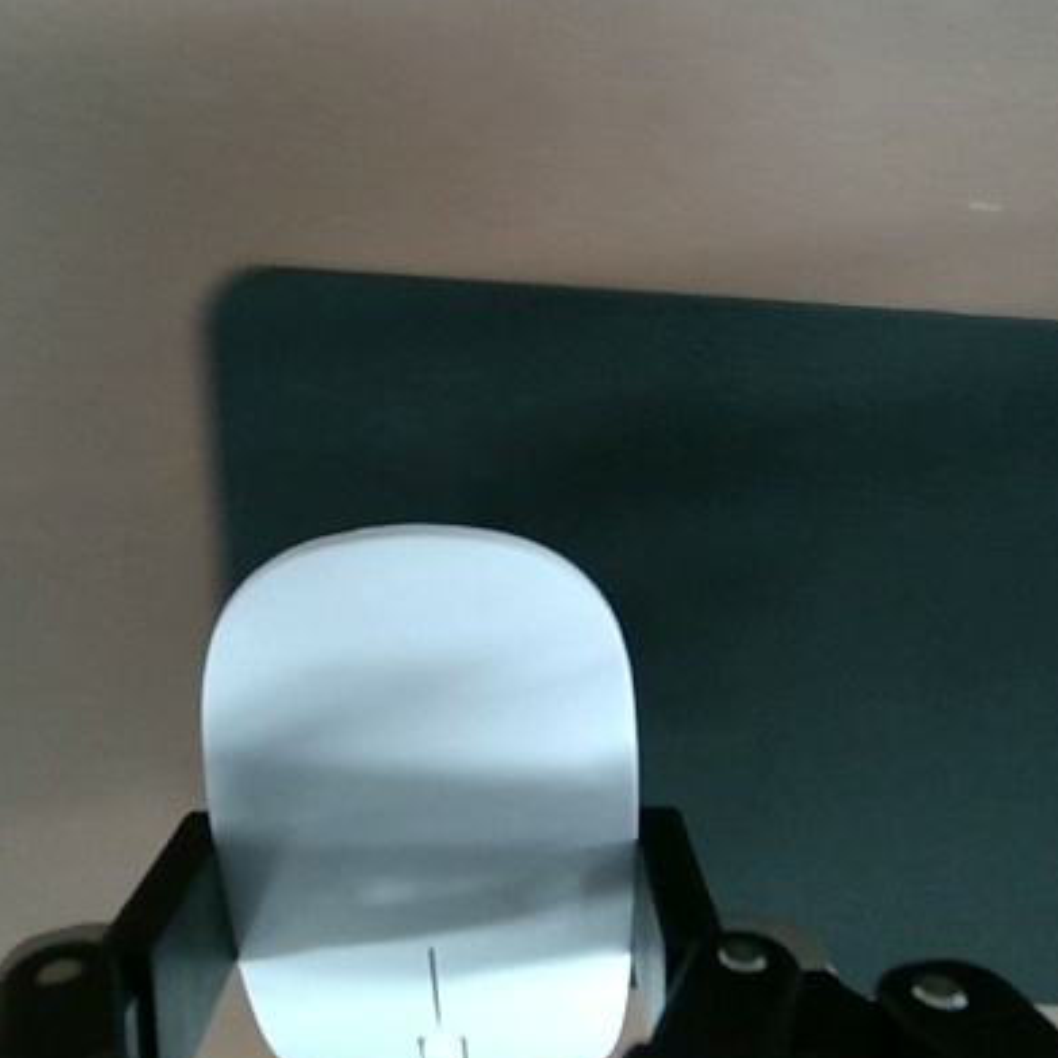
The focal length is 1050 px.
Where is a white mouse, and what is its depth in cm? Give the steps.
Position in the image: (423, 713)
Edges: (209, 806), (637, 806)
Size in pixels = 637 - 209 = 428 px
Actual size: about 5.9 cm
Depth = focal length * actual size / size in pixels = 1050 * 5.9 / 428 = 14.5 cm
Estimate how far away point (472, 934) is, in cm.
15.3
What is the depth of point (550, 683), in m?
0.140
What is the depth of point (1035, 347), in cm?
17.2
